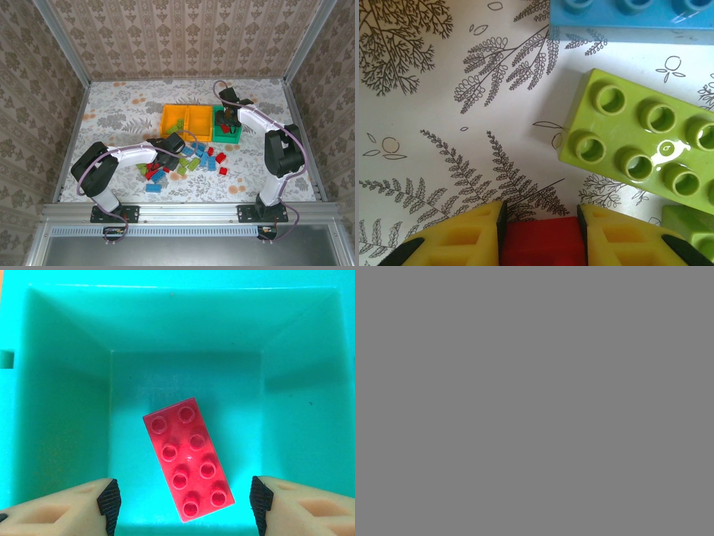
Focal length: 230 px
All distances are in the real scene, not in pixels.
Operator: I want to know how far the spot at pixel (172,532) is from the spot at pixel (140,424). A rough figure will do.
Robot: 3 in.
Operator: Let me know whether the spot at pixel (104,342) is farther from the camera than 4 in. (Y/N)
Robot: Y.
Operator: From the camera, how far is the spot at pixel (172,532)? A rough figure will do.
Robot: 6 in.
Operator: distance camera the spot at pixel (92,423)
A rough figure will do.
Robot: 5 in.
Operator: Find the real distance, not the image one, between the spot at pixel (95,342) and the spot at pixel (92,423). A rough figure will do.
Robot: 2 in.
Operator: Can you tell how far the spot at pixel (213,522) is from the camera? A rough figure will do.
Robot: 6 in.
